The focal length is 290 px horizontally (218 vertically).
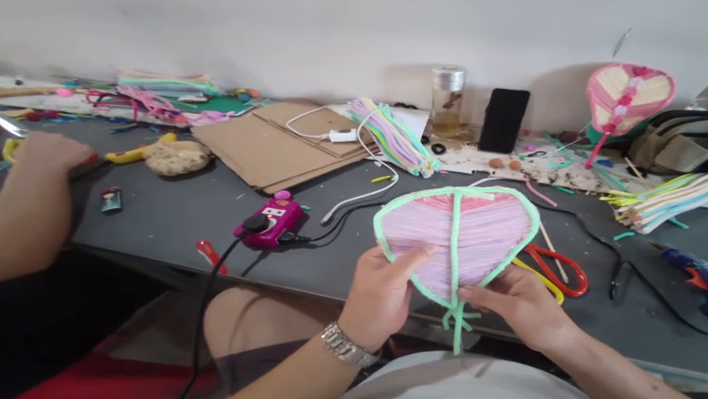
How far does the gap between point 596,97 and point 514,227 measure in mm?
461

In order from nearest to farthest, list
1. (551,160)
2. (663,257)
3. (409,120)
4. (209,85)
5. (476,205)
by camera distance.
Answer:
(476,205), (663,257), (551,160), (409,120), (209,85)

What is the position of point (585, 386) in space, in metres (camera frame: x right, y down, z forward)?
(0.201, 0.219, 0.210)

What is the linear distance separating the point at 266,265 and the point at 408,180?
11.93 inches

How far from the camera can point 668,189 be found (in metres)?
0.367

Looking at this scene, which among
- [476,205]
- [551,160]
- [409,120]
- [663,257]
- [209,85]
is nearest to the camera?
[476,205]

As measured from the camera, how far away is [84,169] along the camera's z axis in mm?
672

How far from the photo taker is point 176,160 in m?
0.642

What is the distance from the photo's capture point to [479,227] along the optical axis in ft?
0.854

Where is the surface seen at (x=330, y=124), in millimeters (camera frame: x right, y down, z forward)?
(-48, -234, 729)

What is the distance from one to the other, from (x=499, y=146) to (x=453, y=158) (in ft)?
0.358

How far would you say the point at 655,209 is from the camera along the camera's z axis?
0.362m

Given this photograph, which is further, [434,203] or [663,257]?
[663,257]

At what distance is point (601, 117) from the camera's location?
18.32 inches

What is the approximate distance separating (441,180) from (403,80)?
37.8cm

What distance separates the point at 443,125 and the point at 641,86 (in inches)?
15.18

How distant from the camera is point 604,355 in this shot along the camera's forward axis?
200 millimetres

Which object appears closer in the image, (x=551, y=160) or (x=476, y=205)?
(x=476, y=205)

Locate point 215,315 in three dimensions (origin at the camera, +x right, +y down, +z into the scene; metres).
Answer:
(-0.184, 0.215, 0.462)

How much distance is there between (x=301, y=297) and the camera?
17.96 inches

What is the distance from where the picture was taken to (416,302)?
359 millimetres

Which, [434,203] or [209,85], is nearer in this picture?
[434,203]

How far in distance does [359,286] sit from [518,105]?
1.851 ft
